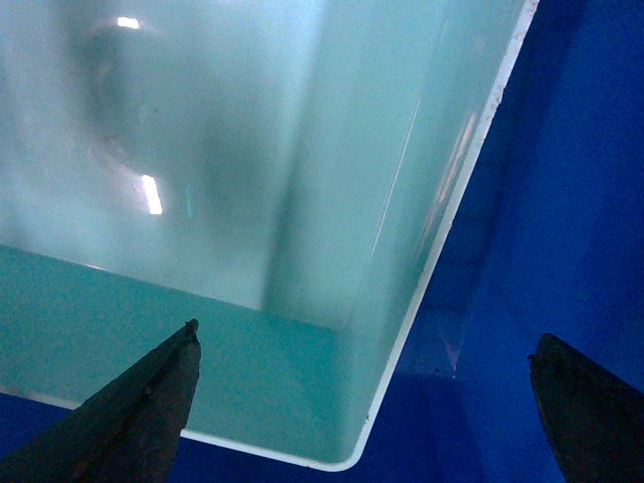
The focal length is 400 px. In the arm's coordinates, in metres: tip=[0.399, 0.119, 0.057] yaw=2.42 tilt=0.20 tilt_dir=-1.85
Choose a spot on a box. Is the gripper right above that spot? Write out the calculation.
Box: pixel (253, 151)
Where the gripper would land: (368, 207)
Error right in the picture ≈ -0.066 m
Error up in the picture ≈ 0.031 m
Picture right, in the arm's axes = (cos(yaw), sin(yaw)) = (cos(2.42), sin(2.42)) = (-0.751, 0.661)
Picture up, in the arm's axes = (-sin(yaw), cos(yaw)) = (-0.661, -0.751)
Move = error right × picture right + error up × picture up = -0.066 × (-0.751, 0.661) + 0.031 × (-0.661, -0.751) = (0.029, -0.067) m
Target = tip + move = (0.399, 0.119) + (0.029, -0.067) = (0.428, 0.052) m
Distance to move = √(0.029² + (-0.067)²) = 0.073 m
Lined up (within 0.02 m)? 0.073 ≥ 0.02, so no
